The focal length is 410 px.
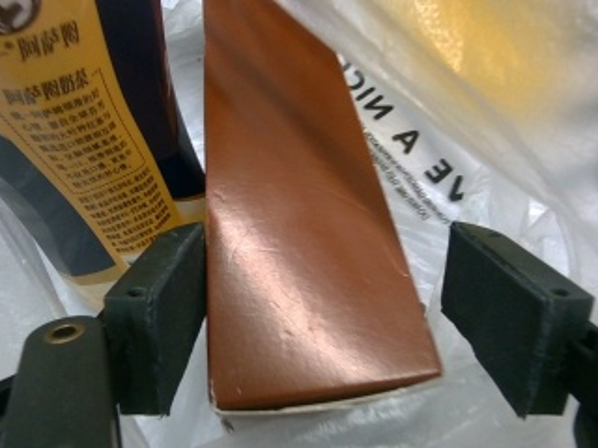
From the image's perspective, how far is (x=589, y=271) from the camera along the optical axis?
0.16 meters

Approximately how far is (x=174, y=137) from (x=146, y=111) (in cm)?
1.4

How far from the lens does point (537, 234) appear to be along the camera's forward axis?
0.16 metres

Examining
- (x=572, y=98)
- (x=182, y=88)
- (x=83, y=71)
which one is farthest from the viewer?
(x=572, y=98)

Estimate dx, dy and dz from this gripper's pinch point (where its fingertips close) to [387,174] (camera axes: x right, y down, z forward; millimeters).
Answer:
(32, -28, 66)

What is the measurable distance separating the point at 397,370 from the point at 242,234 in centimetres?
4.5

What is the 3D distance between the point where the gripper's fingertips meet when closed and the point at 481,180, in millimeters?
96

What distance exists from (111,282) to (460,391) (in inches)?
4.42

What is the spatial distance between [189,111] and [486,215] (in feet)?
0.45

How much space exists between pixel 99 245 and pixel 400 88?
0.551 ft

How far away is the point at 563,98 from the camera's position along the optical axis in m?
0.22

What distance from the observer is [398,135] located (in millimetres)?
193

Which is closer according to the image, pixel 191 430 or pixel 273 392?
pixel 273 392

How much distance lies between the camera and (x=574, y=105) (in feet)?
0.70

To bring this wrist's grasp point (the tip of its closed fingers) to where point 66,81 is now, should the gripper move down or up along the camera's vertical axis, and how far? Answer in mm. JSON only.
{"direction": "up", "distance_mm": 31}

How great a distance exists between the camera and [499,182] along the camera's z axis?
0.17m

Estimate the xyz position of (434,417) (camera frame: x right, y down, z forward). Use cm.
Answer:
(4.1, 5.9, 12.3)

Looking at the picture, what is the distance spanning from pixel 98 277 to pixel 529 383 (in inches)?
4.31

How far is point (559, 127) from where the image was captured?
20.3 centimetres

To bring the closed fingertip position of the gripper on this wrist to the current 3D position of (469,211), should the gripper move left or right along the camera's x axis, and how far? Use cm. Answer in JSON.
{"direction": "right", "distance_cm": 6.2}

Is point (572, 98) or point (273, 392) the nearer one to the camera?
point (273, 392)

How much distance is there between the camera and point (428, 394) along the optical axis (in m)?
0.13

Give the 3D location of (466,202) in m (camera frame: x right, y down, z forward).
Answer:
(0.068, -0.009, 0.167)

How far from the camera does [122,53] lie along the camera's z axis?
7.3cm

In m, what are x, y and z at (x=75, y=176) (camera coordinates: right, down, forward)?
(-0.047, -0.010, 0.085)

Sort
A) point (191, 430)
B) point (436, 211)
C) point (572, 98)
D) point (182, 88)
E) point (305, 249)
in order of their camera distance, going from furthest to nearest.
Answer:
point (572, 98) > point (182, 88) > point (436, 211) > point (191, 430) > point (305, 249)

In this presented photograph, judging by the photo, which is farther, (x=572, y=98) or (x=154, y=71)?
(x=572, y=98)
